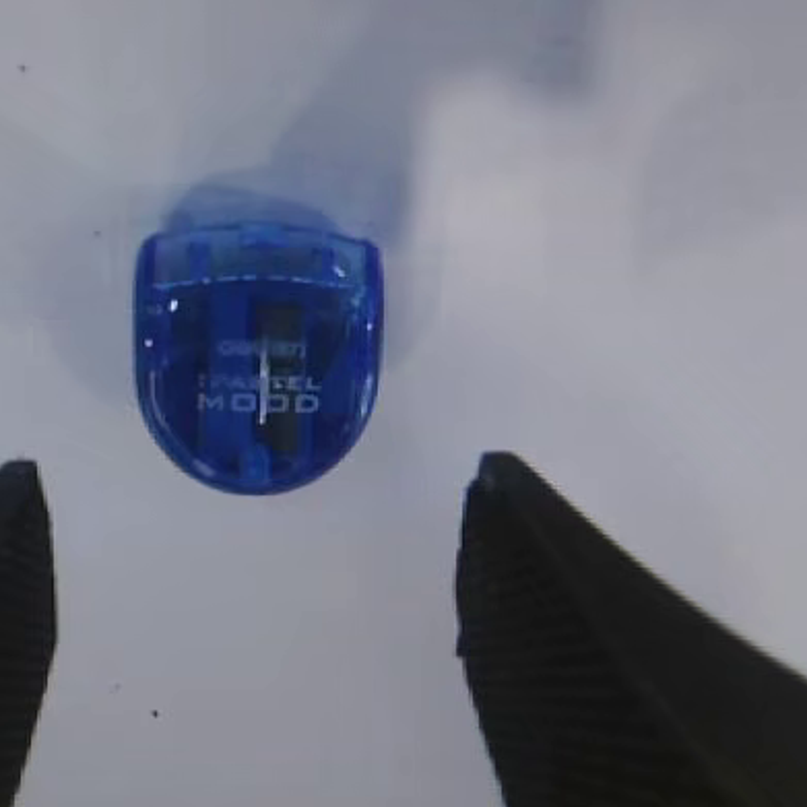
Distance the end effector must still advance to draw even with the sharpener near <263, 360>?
26 mm
